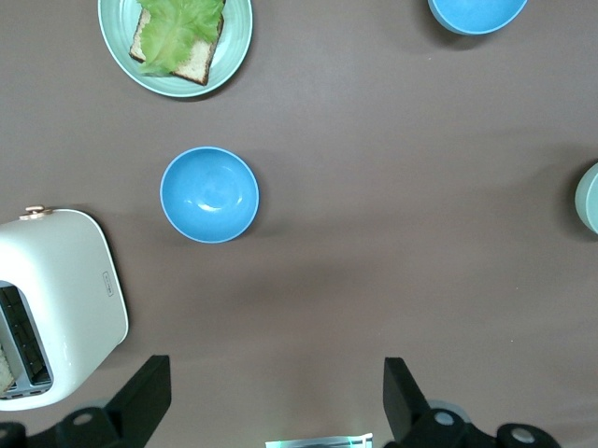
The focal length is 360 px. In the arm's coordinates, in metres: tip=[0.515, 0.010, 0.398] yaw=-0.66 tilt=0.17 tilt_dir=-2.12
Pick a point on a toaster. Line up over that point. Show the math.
Toaster: at (63, 316)
Where the gripper would land: (289, 201)
Error right in the picture ≈ -0.269 m
Error up in the picture ≈ -0.101 m
Picture right, in the arm's axes = (cos(yaw), sin(yaw)) = (cos(-0.66), sin(-0.66)) = (0.790, -0.613)
Picture up, in the arm's axes = (-sin(yaw), cos(yaw)) = (0.613, 0.790)
Move = error right * picture right + error up * picture up = -0.269 * (0.790, -0.613) + (-0.101) * (0.613, 0.790) = (-0.274, 0.085) m
New position = tip + move = (0.515, 0.010) + (-0.274, 0.085) = (0.241, 0.095) m
Length of the move = sqrt((-0.274)^2 + 0.085^2) = 0.287 m
Lined up to begin with (within 0.02 m)? 0.287 >= 0.02, so no
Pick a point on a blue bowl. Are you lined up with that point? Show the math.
Blue bowl: at (208, 189)
Where the gripper would land: (289, 201)
Error right in the picture ≈ -0.120 m
Error up in the picture ≈ 0.024 m
Picture right, in the arm's axes = (cos(yaw), sin(yaw)) = (cos(-0.66), sin(-0.66)) = (0.790, -0.613)
Picture up, in the arm's axes = (-sin(yaw), cos(yaw)) = (0.613, 0.790)
Move = error right * picture right + error up * picture up = -0.120 * (0.790, -0.613) + 0.024 * (0.613, 0.790) = (-0.080, 0.093) m
New position = tip + move = (0.515, 0.010) + (-0.080, 0.093) = (0.435, 0.103) m
Length of the move = sqrt((-0.080)^2 + 0.093^2) = 0.123 m
Lined up (within 0.02 m)? 0.123 >= 0.02, so no
